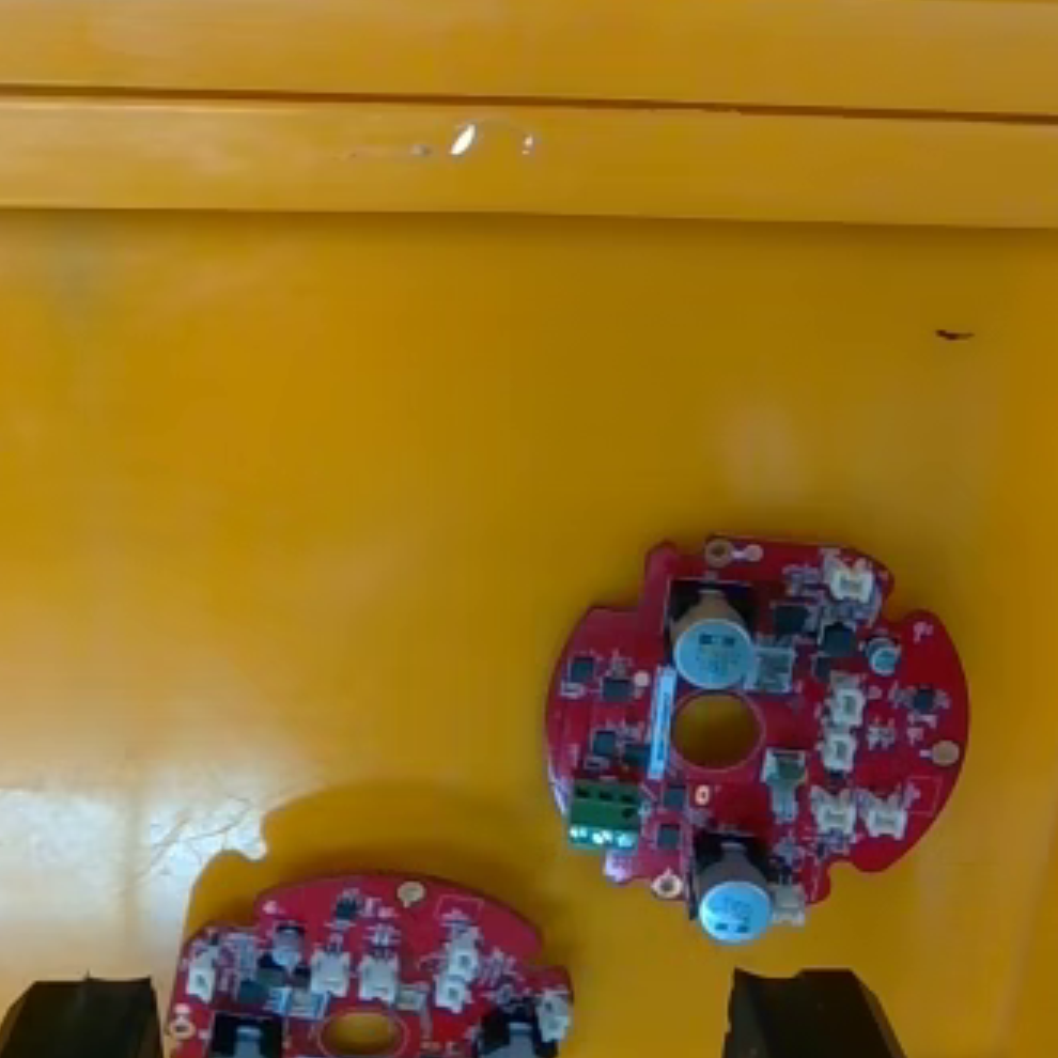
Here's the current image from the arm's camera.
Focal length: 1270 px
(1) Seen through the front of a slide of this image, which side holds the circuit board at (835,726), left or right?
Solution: right
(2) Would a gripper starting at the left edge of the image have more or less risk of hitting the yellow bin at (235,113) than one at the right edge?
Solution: more
